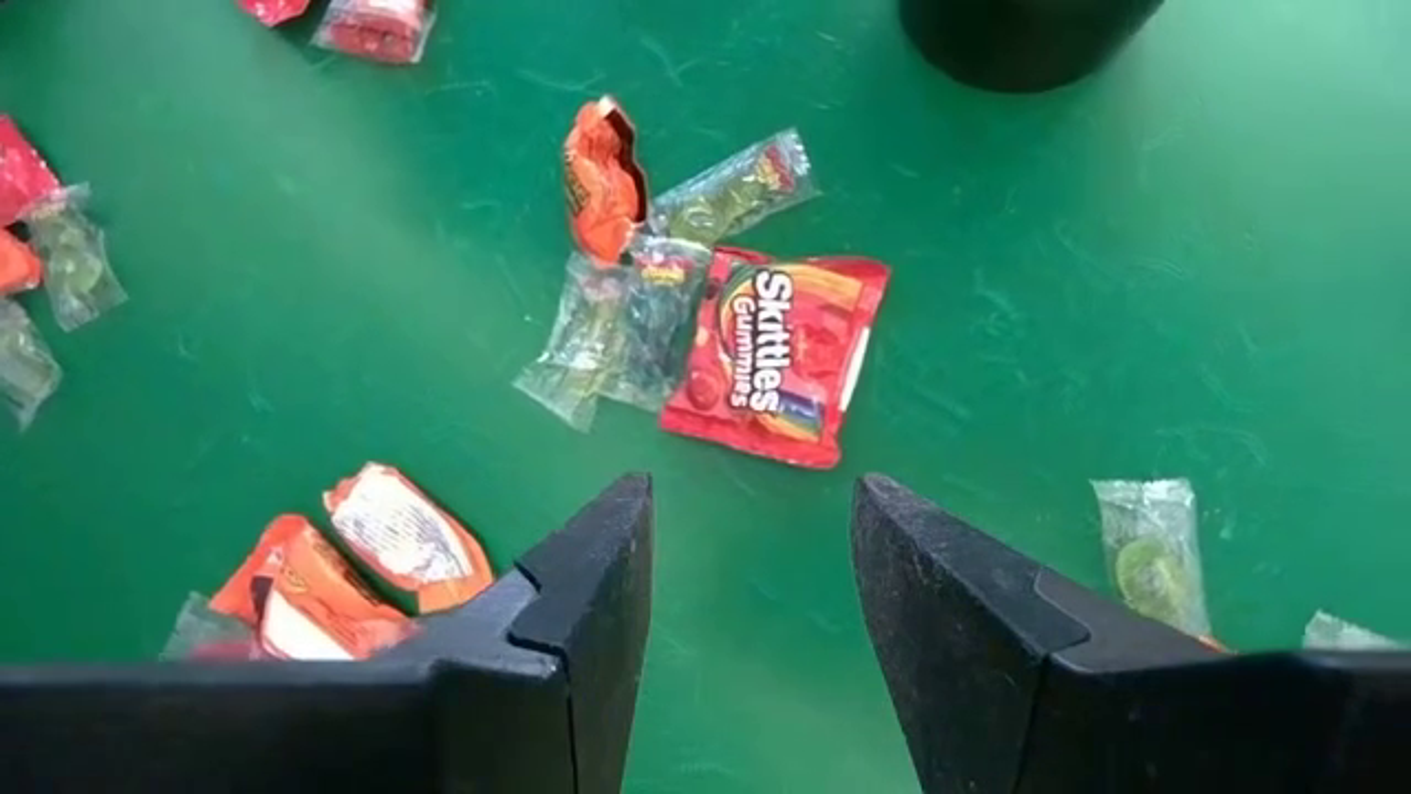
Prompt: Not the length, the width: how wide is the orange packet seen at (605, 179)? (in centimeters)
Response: The orange packet seen at (605, 179): about 3.7 centimeters.

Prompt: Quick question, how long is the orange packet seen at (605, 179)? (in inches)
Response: Somewhere around 3.0 inches.

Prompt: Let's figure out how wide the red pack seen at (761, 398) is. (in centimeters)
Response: Around 7.0 centimeters across.

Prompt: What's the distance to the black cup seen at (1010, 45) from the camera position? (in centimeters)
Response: That's 29.0 centimeters.

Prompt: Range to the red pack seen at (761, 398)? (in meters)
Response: 0.291 meters.

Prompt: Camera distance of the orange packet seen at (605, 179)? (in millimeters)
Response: The depth is 321 millimeters.

